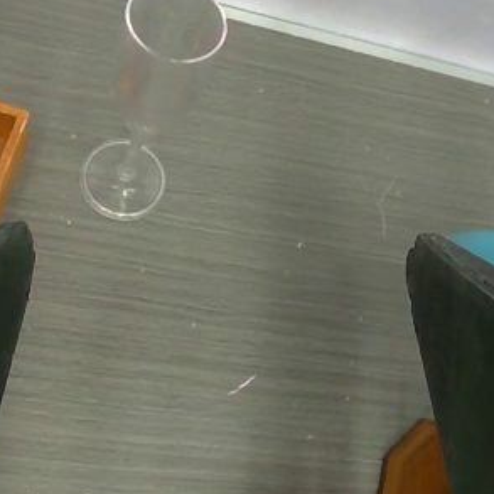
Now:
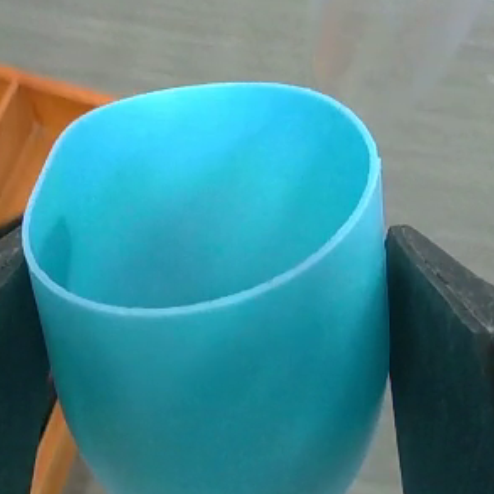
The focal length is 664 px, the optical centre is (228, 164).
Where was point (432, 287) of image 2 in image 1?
on the gripper
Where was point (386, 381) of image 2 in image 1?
on the gripper
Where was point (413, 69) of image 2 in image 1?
[177, 102]
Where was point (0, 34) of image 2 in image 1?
out of view
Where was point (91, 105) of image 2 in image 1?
out of view
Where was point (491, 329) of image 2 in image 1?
on the gripper
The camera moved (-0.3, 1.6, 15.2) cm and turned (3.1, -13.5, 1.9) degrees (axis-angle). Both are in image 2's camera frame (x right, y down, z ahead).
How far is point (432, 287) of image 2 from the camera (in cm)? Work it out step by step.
Match in image 1: it moves with the camera, so can't triangulate
Depth ≈ 10.6 cm
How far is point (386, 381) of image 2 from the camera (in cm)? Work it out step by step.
Match in image 1: it moves with the camera, so can't triangulate
Depth ≈ 12.8 cm
